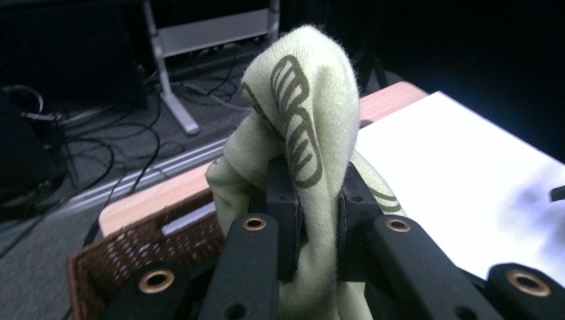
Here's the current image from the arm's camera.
> What's the depth to the cloth located at (300,134)? (Unit: meters) Round it.
0.08
> distance from camera to the basket located at (135,255)? (Unit: meters) Round it.
0.33
> From the camera's point of view, which is nearer: the surface at (276,90) or the surface at (41,166)?
surface at (276,90)
> Measure the cloth located at (300,134) to the basket located at (135,255), straight line. (Unit: meters) Round it.
0.32
> I want to know how far the surface at (296,18) is from the camera. (Unit: meters) Round it.
2.34
> Give me the depth of the surface at (87,183). (Unit: meters) Round it.
1.26
